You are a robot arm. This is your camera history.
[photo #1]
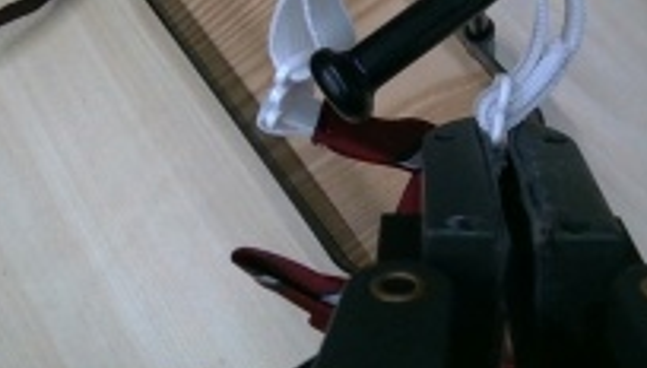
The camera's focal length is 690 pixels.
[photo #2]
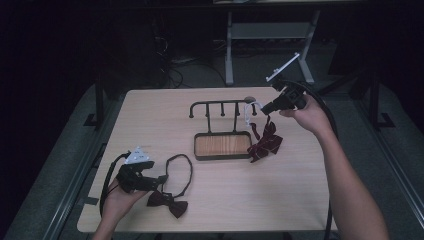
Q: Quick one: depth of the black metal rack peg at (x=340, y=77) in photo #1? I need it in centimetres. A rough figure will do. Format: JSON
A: {"result_cm": 9}
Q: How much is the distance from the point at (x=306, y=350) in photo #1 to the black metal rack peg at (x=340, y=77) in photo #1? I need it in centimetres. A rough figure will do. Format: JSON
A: {"result_cm": 22}
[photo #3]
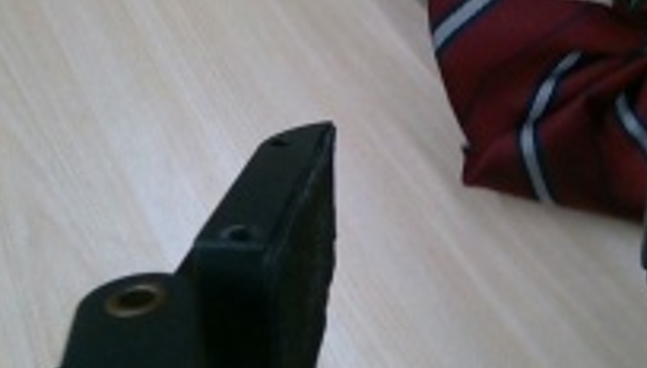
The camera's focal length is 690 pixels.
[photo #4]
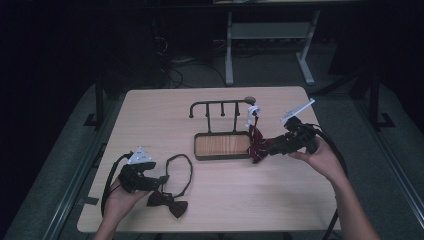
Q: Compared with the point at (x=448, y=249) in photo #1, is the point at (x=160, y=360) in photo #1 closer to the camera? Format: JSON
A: {"result": false}
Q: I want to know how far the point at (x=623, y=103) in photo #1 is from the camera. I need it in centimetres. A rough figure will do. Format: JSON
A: {"result_cm": 28}
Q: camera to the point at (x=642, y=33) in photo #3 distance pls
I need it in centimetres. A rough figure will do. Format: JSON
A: {"result_cm": 17}
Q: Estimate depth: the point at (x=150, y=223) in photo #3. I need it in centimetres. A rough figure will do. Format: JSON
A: {"result_cm": 25}
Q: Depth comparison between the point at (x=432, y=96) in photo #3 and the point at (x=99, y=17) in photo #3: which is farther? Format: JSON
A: {"result": "point at (x=99, y=17) in photo #3"}
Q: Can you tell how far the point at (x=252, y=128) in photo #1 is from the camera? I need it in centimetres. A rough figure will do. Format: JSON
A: {"result_cm": 31}
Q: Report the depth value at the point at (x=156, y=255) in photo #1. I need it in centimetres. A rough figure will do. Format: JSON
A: {"result_cm": 32}
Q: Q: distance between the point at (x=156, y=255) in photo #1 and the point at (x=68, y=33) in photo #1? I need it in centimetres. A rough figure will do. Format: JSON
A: {"result_cm": 12}
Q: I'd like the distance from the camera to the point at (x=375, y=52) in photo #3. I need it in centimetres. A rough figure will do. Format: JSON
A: {"result_cm": 24}
